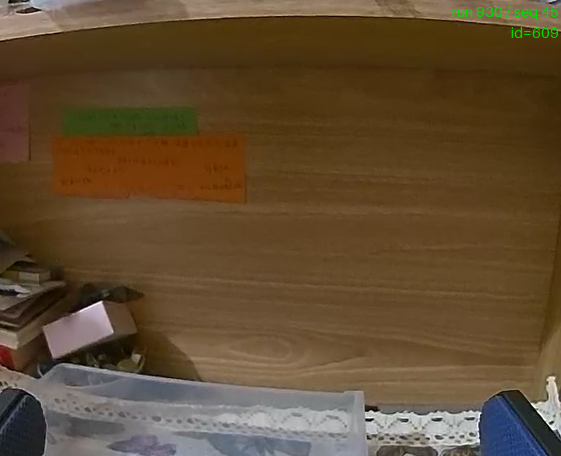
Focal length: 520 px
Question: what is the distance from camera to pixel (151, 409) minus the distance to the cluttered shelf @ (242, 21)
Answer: 167 millimetres

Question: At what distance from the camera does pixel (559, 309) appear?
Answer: 448 millimetres

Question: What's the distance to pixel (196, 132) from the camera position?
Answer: 488 millimetres

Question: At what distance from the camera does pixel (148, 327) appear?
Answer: 529 millimetres

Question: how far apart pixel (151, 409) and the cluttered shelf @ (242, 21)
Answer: 338 millimetres

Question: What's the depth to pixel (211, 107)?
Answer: 482 millimetres

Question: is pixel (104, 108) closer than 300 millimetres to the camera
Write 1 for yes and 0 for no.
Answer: 0

